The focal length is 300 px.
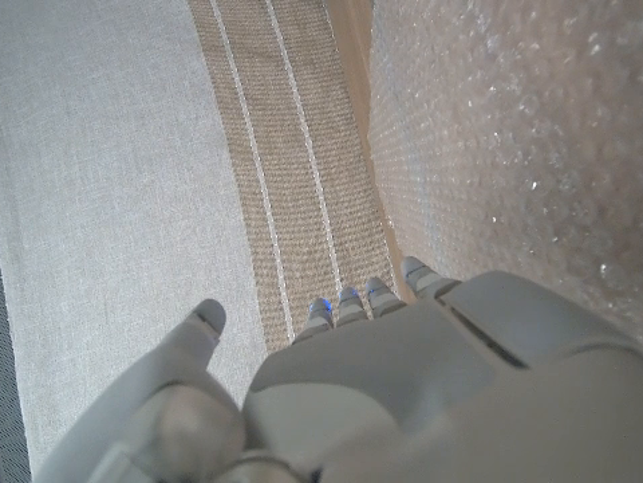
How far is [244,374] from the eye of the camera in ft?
1.87

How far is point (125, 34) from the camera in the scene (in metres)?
0.63

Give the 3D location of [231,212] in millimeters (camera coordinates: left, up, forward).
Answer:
(181, 52, 592)

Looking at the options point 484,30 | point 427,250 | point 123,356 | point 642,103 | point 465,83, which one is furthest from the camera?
point 123,356

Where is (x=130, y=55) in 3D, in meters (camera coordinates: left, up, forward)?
(0.403, 0.359, 0.630)

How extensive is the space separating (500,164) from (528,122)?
0.03 metres

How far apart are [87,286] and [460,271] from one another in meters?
0.70

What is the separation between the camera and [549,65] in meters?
0.12

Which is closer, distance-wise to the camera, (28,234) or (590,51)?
(590,51)

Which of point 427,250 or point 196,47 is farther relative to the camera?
point 196,47

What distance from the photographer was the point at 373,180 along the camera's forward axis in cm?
56.3

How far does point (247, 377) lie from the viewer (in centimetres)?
56.9

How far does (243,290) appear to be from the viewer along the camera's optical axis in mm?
581

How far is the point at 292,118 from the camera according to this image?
595 millimetres

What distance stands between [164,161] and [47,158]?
0.26m

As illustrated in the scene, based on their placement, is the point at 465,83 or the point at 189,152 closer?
the point at 465,83

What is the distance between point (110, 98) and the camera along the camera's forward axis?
2.058 ft

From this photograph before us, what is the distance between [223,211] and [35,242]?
409mm

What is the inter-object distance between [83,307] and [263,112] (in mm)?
518

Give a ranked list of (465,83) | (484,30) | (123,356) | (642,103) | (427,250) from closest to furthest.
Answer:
(642,103) < (484,30) < (465,83) < (427,250) < (123,356)

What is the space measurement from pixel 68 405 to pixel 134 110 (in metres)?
0.57

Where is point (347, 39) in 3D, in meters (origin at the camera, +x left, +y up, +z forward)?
(-0.041, 0.294, 0.482)

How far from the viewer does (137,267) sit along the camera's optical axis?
0.60 metres
